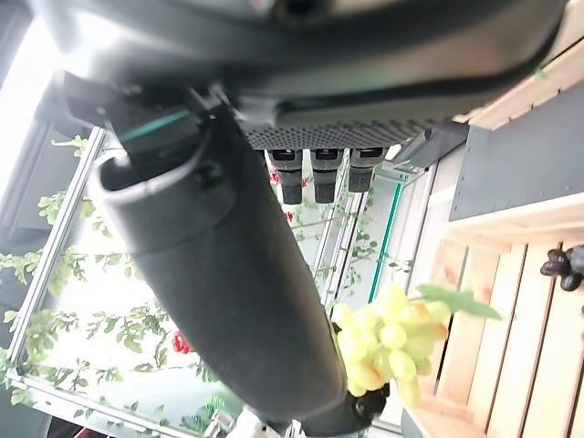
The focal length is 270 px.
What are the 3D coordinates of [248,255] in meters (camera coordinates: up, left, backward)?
(-0.007, 0.010, -0.060)

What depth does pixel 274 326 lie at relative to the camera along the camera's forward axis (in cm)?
6.9

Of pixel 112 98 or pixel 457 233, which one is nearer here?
pixel 112 98

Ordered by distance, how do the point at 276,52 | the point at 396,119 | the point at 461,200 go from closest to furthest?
the point at 276,52, the point at 396,119, the point at 461,200

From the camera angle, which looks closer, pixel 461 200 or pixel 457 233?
pixel 457 233

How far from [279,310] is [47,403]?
1.560 m

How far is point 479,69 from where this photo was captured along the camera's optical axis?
0.162 ft

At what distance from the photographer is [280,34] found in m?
0.043

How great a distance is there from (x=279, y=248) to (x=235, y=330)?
2.2 cm

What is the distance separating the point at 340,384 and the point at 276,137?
8.1cm

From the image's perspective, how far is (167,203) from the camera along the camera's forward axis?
52mm

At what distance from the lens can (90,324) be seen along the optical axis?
115.6cm

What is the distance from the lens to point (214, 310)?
0.063 m

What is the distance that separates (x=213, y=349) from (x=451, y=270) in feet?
1.827

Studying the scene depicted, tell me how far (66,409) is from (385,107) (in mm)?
1560

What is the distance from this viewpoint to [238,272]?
0.061m

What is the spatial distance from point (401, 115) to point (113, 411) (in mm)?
1460

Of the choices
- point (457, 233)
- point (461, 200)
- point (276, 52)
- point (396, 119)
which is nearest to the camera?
point (276, 52)

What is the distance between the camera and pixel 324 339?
0.082m

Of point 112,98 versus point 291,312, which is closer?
point 112,98

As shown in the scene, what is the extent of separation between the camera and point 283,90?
0.170ft

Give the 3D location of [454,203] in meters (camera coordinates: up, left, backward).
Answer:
(0.060, -0.436, -0.742)

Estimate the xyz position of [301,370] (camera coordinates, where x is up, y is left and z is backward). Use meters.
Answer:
(-0.041, -0.003, -0.078)
